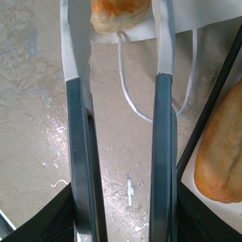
what sideways move puts the gripper in line with the small bread roll @ <119, 11>? -> 0.005 m to the left or so.
How far are you from the tray @ <215, 96>? Measure from the fingertips. -> roughly 0.146 m
What's the approach distance from the fingertips to the small bread roll @ <119, 11>? -> About 0.116 m, forward only.
vertical offset of the small bread roll @ <119, 11> from the tool axis in the end effector's frame? -> Should be 0.077 m up.
